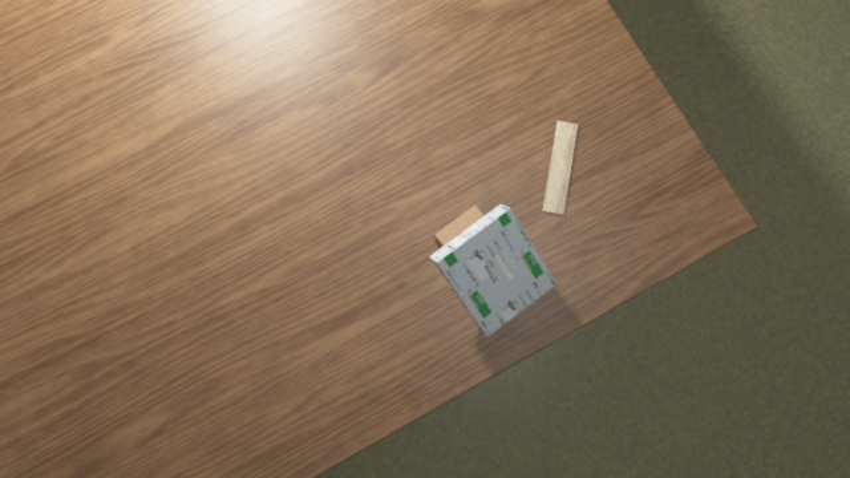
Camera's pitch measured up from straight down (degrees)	12
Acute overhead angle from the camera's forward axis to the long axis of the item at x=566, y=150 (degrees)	15
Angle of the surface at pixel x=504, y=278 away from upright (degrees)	60
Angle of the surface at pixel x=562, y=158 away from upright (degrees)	90
